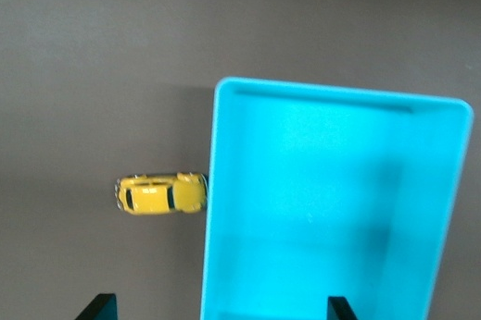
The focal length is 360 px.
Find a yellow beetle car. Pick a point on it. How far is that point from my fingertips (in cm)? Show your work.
Where the fingertips would meet: at (225, 304), depth ≈ 16.4 cm
Yellow beetle car: at (182, 191), depth ≈ 42.2 cm
Ahead = object depth - fingertip depth = 42.2 - 16.4 = 25.8 cm
Right of the fingertips ≈ -6.7 cm
Down from the fingertips ≈ -3.9 cm
Straight-line distance = sqrt(ahead^2 + right^2 + down^2) = sqrt(25.8^2 + (-6.7)^2 + (-3.9)^2) = 26.9 cm
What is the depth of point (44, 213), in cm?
45.5
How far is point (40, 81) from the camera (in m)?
0.42
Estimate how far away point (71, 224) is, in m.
0.46
